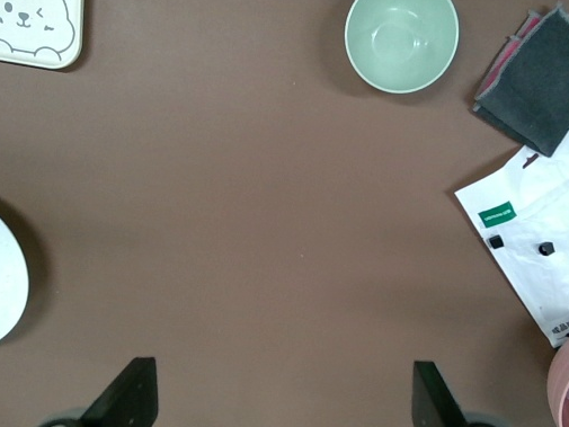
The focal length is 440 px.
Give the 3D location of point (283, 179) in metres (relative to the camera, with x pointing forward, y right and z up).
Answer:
(0.543, -0.001, 0.042)

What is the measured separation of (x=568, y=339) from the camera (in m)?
0.539

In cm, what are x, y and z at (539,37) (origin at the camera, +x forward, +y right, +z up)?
(46.9, 28.8, 19.9)

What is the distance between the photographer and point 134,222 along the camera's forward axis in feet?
1.868

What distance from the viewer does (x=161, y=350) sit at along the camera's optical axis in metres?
0.608

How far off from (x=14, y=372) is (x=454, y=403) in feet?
2.253

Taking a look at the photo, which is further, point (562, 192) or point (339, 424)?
point (339, 424)

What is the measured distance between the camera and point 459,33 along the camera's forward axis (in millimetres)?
488

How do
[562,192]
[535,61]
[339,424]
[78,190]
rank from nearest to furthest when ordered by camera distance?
[535,61] < [562,192] < [78,190] < [339,424]

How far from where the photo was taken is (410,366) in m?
0.587

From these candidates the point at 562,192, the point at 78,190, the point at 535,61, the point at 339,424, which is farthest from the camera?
the point at 339,424

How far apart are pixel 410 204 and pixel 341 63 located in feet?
0.624

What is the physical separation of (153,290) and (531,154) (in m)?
0.507

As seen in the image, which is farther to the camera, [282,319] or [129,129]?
[282,319]

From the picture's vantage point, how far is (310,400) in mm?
609

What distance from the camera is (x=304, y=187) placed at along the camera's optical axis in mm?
543

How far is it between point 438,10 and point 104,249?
493 millimetres

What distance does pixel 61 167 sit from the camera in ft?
1.840

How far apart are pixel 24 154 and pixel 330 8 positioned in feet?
1.356

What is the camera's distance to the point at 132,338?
606 millimetres

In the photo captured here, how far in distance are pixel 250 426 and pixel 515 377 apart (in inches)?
14.89

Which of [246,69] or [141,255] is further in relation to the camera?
[141,255]

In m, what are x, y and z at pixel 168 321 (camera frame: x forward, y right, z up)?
(0.597, -0.155, -0.145)
